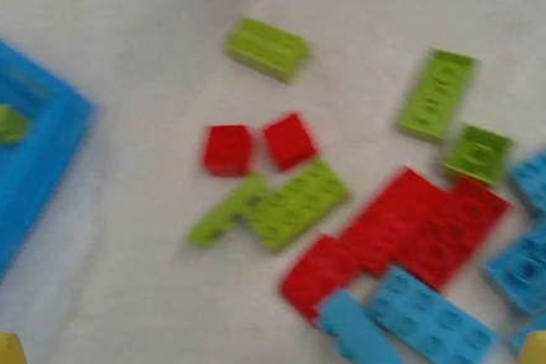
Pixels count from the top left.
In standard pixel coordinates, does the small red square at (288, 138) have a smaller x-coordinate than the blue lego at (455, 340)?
yes
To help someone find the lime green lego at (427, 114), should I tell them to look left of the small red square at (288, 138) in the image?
no
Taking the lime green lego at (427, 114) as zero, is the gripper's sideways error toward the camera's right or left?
left
